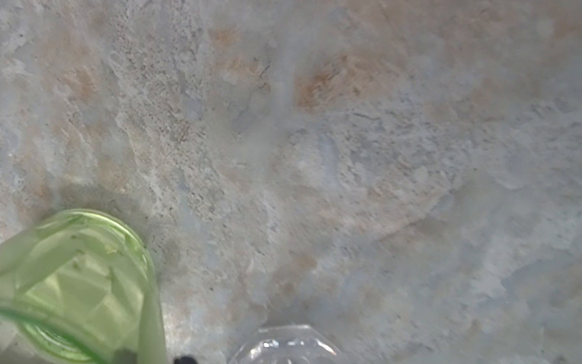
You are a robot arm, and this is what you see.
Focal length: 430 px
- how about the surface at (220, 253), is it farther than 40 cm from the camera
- No.
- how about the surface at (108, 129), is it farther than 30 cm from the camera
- No.
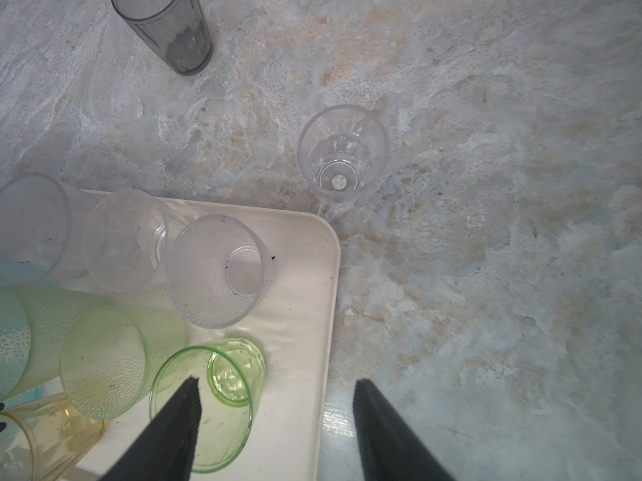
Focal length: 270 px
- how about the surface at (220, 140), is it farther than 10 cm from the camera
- Yes.
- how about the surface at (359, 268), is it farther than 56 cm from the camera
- No.
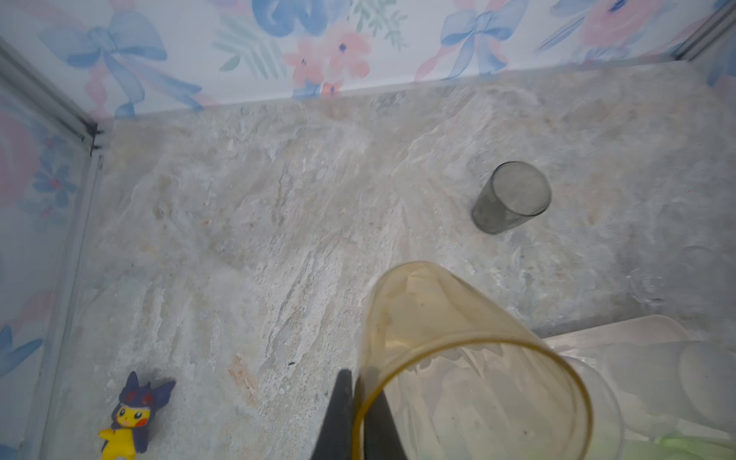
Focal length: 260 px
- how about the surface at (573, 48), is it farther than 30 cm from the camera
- Yes.
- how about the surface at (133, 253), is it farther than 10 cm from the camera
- Yes.
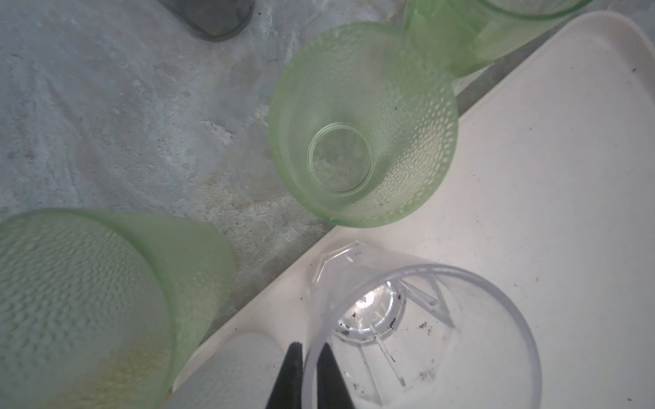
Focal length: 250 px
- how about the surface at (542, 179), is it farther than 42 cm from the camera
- No.
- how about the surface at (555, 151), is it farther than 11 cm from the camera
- Yes.
